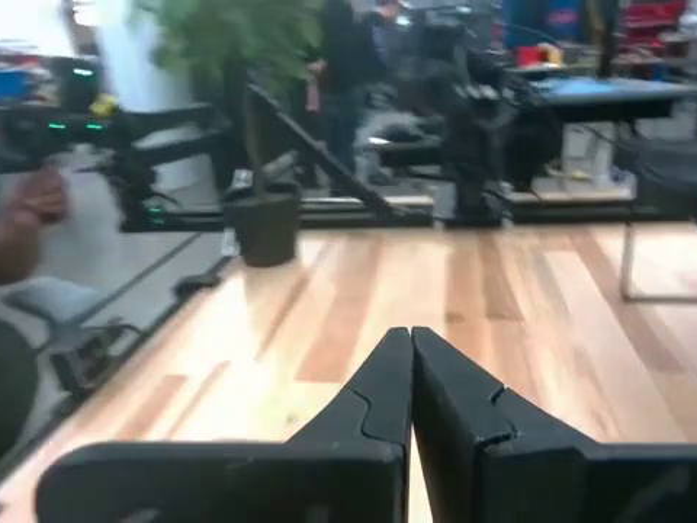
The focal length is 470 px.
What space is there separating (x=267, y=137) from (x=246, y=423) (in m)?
0.499

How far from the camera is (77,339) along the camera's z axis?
44.1 cm

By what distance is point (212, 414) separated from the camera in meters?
0.400

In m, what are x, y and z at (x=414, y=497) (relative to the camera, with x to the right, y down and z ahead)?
(0.043, 0.154, 0.304)

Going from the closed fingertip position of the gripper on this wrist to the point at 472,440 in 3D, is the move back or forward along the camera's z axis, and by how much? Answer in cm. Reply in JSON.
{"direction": "back", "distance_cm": 4.8}

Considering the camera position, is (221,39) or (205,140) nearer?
(221,39)

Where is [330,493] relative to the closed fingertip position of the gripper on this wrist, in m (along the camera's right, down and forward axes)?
(-0.016, -0.001, -0.073)

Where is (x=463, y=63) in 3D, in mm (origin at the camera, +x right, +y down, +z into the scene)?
(140, -239, 563)

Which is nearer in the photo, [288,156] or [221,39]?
[221,39]

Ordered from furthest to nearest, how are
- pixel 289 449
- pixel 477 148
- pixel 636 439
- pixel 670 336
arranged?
pixel 477 148
pixel 670 336
pixel 636 439
pixel 289 449

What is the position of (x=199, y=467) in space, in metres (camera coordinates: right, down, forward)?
(-0.011, 0.015, 0.035)

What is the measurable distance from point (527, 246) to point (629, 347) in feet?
0.863

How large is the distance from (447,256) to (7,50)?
13.954 ft

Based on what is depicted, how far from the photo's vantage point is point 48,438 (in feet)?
1.290

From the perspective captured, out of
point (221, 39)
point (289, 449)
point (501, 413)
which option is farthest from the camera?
point (221, 39)

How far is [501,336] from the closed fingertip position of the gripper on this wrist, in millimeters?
387

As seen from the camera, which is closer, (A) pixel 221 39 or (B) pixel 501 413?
(B) pixel 501 413

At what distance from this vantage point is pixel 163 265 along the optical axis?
0.743m

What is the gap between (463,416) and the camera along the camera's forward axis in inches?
2.55

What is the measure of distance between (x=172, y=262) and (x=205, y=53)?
340 millimetres

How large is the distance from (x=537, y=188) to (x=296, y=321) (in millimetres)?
560

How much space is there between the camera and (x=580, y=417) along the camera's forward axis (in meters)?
0.353

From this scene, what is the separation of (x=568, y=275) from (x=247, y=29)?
47.4cm

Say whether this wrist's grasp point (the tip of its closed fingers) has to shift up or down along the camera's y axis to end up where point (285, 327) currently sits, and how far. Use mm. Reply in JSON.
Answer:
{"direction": "down", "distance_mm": 54}

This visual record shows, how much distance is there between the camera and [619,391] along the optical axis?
1.232 ft

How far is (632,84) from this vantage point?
1.191 meters

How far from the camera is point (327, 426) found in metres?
0.061
